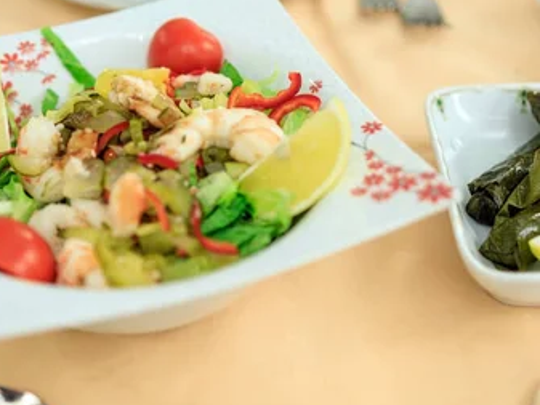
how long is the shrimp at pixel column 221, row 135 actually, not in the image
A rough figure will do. approximately 0.05 m
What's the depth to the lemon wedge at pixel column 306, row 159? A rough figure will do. approximately 0.56 m
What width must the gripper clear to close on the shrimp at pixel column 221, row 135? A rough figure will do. approximately 0.02 m
